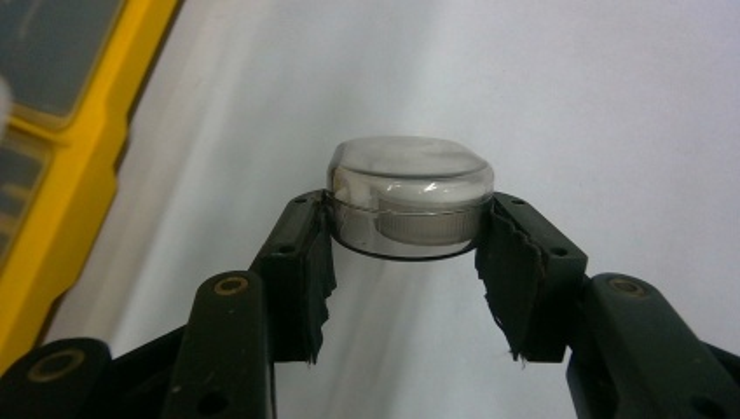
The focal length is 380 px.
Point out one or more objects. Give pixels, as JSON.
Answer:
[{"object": "single small round clear container", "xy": [407, 196]}]

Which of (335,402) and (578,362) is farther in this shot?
(335,402)

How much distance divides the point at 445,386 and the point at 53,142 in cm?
19.4

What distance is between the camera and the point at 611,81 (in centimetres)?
17.9

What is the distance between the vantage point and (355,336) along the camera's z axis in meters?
0.17

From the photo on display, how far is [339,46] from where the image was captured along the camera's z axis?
0.19m

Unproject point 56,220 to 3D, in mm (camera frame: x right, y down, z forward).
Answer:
(-132, 5, 158)

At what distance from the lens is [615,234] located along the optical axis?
16.6 centimetres

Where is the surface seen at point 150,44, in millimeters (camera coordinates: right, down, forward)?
(-107, -81, 183)

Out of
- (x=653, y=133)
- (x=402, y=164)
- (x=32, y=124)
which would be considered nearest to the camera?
(x=402, y=164)

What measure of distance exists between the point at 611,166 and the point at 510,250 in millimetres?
120

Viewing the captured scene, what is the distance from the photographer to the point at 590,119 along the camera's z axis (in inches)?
6.93

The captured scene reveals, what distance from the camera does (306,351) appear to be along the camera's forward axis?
77mm

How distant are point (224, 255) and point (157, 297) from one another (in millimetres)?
36

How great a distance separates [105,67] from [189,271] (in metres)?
0.10

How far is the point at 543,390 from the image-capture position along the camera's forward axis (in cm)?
15.6

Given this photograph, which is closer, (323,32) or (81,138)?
(81,138)

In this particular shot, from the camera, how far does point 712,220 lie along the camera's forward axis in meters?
0.17
